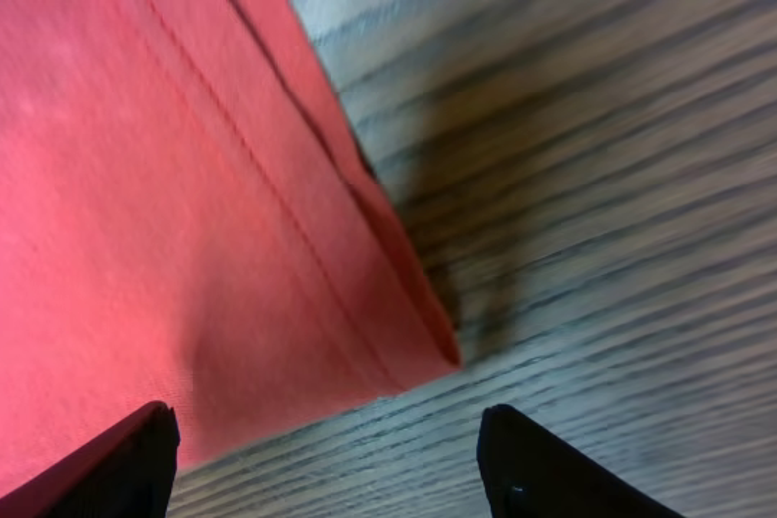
[request] Figure out the three-component gripper-frame offset to the red cloth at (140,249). (in inches) A rough figure will do. Don't use digits.
[reply] two inches to the left, one inch up, one inch forward
